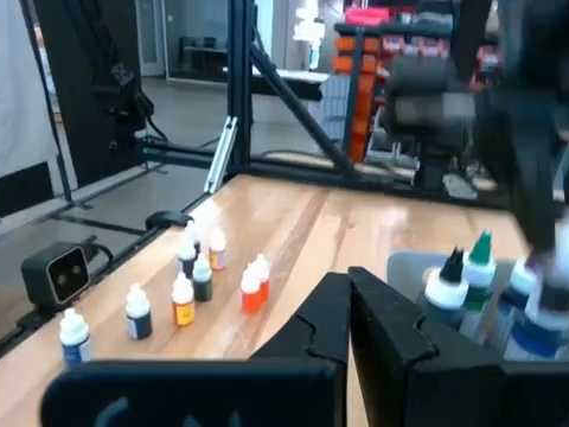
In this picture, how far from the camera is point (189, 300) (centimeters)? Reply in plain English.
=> The distance from the camera to point (189, 300) is 34.4 cm.
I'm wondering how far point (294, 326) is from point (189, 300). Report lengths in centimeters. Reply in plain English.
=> The direct distance between point (189, 300) and point (294, 326) works out to 29.3 cm.
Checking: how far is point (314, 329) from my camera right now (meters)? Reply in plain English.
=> Point (314, 329) is at a depth of 0.068 m.
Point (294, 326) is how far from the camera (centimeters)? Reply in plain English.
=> In camera coordinates, point (294, 326) has a depth of 6.9 cm.
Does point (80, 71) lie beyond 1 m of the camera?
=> Yep
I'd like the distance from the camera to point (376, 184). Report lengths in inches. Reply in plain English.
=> The camera is separated from point (376, 184) by 26.8 in.
